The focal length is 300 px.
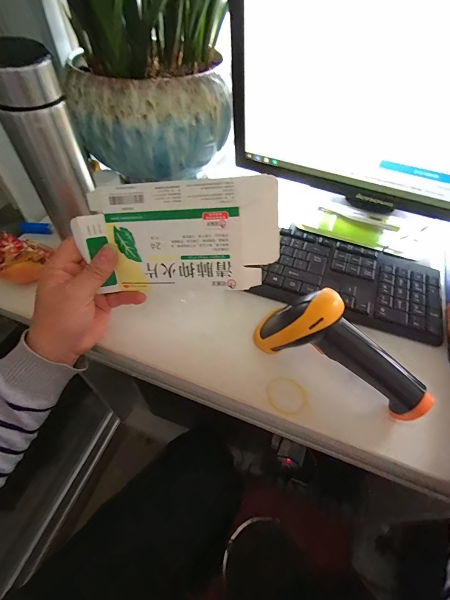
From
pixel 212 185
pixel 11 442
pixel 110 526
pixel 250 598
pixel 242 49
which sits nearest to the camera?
pixel 212 185

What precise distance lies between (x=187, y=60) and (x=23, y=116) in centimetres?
25.7

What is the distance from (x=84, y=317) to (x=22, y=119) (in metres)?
0.188

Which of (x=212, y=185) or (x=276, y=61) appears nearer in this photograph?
(x=212, y=185)

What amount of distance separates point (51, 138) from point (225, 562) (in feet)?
3.101

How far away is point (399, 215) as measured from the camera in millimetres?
485

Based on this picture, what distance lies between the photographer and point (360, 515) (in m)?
0.790

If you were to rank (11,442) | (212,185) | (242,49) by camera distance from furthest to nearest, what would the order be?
1. (242,49)
2. (11,442)
3. (212,185)

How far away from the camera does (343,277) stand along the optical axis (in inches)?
15.26

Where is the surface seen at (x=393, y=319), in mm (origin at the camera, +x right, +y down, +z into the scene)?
(199, 23, 349)

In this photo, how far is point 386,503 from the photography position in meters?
0.751

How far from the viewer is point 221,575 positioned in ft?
2.388

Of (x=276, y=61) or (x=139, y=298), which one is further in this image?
(x=276, y=61)

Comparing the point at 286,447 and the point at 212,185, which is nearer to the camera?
the point at 212,185

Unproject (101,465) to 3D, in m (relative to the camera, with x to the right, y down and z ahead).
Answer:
(-0.381, 0.511, 0.911)

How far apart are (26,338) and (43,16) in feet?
1.577

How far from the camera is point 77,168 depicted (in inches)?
13.21

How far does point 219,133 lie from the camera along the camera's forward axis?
434mm

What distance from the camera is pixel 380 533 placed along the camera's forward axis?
738mm

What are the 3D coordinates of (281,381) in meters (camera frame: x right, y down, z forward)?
(0.059, 0.086, 0.312)

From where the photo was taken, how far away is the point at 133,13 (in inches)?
12.40

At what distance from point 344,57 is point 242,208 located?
30.0cm

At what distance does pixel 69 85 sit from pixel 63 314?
0.314 m
